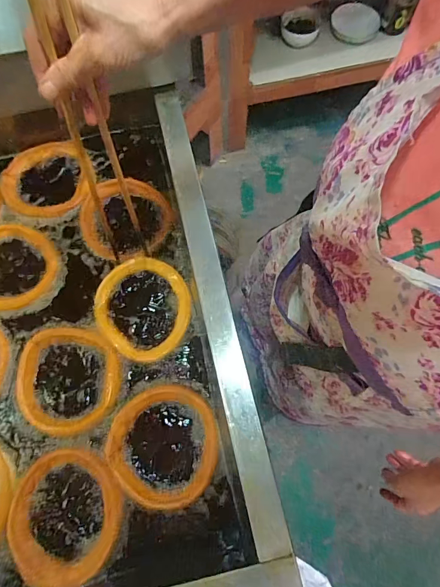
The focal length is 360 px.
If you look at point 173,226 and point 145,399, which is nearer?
point 145,399

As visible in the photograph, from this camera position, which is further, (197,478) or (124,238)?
(124,238)

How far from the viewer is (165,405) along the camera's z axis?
545 millimetres

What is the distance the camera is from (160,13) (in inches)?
11.23

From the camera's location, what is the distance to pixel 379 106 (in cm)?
22.6

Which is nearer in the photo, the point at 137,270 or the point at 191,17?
the point at 191,17

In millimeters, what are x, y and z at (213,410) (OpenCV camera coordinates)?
(-11, 177, 537)

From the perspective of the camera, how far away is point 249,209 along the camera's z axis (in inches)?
59.60

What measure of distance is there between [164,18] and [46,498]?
0.60m

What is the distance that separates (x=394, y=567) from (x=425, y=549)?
4.90 inches

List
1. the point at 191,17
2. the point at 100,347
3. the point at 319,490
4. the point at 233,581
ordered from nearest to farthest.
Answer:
the point at 191,17 < the point at 233,581 < the point at 100,347 < the point at 319,490

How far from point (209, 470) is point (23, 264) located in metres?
0.47

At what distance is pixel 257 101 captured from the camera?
141.5 centimetres

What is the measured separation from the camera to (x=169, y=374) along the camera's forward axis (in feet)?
1.84

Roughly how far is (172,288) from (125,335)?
0.11m

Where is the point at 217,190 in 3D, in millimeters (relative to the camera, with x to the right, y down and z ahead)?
(-13, -430, 1513)

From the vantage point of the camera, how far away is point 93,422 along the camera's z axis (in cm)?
53.5

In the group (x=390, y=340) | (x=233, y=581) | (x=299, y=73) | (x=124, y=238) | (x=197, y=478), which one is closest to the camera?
(x=390, y=340)

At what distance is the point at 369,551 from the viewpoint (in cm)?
112.5

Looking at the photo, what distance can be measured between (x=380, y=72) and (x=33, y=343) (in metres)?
1.52

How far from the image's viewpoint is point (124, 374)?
22.00 inches

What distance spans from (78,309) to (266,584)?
0.47 metres

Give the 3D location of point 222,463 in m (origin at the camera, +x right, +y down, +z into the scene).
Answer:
(0.003, 0.251, 0.520)
